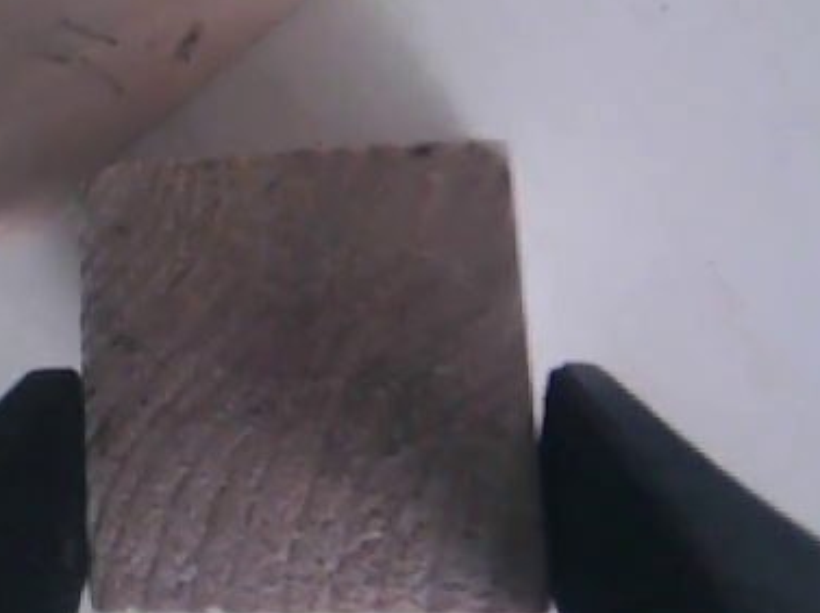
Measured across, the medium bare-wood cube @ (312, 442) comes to 48 mm.
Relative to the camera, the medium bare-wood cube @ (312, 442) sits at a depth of 114 mm.
